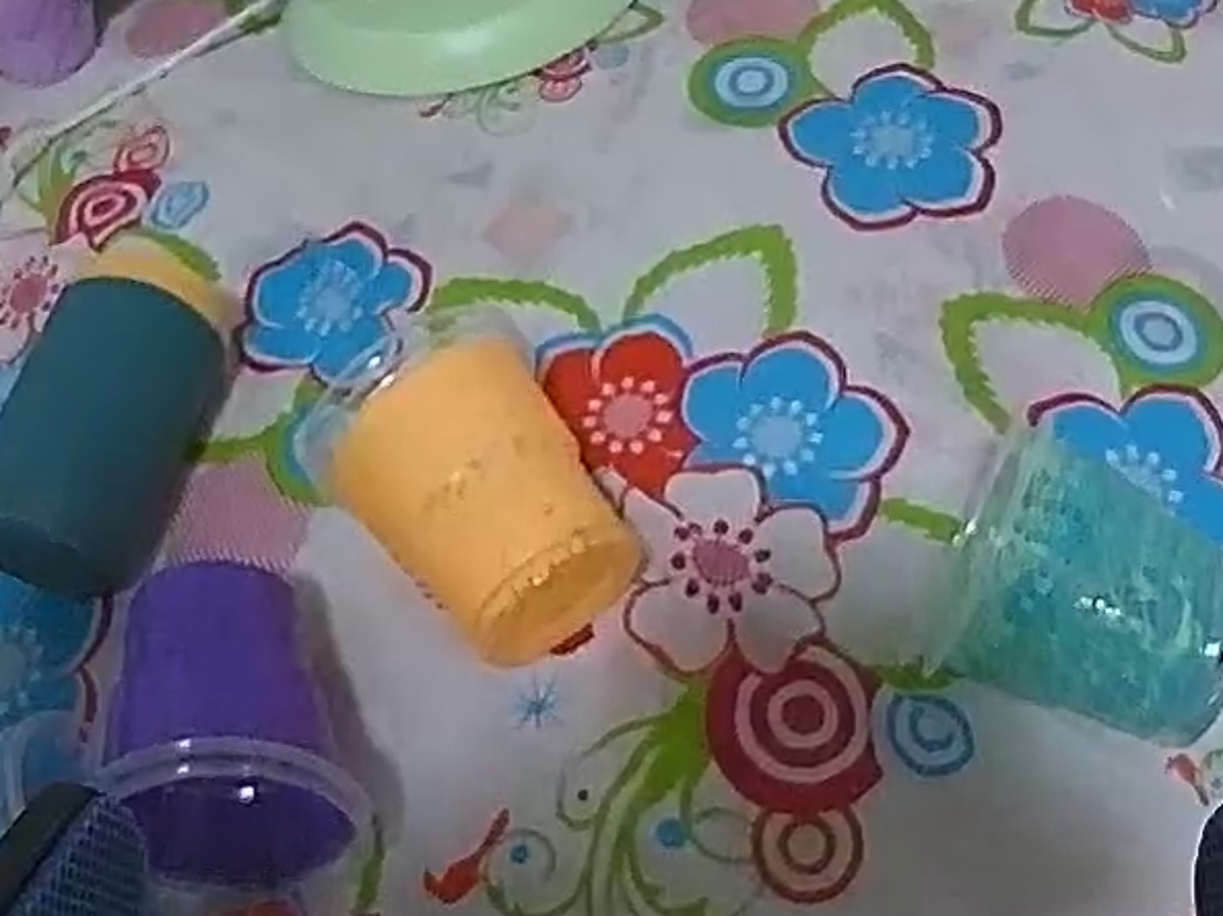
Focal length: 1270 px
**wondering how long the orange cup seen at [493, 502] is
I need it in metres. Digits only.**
0.090

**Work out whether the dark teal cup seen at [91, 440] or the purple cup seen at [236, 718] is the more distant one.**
dark teal cup

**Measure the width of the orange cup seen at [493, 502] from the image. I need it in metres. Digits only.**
0.060

